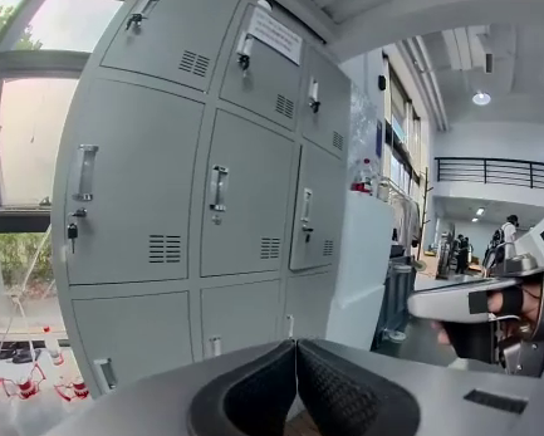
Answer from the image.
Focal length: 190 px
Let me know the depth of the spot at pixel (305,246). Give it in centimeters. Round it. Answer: 66
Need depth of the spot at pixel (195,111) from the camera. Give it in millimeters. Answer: 423
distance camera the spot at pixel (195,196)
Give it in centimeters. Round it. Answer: 43
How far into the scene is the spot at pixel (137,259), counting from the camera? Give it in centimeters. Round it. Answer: 36
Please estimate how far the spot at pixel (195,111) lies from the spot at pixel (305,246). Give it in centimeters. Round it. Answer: 52
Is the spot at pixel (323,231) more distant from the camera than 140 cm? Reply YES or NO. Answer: NO.
